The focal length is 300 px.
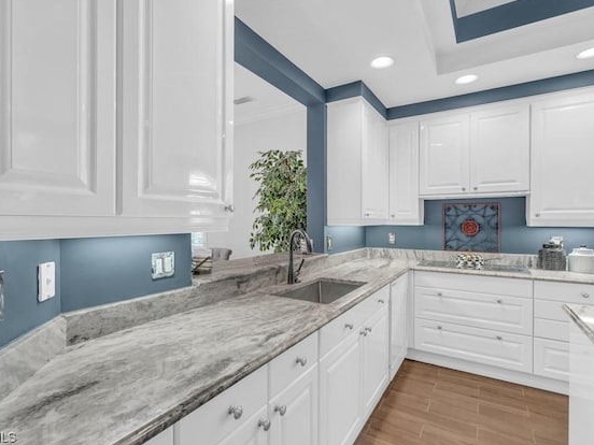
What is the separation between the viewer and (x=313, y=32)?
76.9 inches

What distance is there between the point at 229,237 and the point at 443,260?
3132 mm

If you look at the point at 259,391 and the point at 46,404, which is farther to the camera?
the point at 259,391

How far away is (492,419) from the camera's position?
6.78 feet

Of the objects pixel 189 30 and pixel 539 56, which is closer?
pixel 189 30

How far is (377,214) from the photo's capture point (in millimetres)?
2994

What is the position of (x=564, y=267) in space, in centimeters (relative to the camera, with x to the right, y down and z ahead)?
(221, 37, 261)

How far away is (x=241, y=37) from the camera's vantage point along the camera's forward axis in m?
1.82

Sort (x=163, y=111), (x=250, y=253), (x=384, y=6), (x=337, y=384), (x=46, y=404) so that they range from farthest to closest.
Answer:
(x=250, y=253) > (x=384, y=6) > (x=337, y=384) > (x=163, y=111) > (x=46, y=404)

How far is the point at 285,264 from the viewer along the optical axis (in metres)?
2.13

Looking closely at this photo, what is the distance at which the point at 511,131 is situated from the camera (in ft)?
9.11

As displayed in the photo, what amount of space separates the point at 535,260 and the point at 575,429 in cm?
185

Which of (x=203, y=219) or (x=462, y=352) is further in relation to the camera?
(x=462, y=352)

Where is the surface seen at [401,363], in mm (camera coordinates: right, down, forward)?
(955, 1297, 2830)

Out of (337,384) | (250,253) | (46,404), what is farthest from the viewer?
(250,253)

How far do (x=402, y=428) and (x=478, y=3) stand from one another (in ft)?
9.87

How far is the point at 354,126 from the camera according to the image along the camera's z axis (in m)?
2.72

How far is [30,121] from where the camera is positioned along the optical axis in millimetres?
559

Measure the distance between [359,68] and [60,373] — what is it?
102 inches

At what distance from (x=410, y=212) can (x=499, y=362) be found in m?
1.51

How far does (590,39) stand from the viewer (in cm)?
211

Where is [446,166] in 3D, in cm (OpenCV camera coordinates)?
(146, -56, 305)

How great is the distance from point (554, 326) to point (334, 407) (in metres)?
1.99
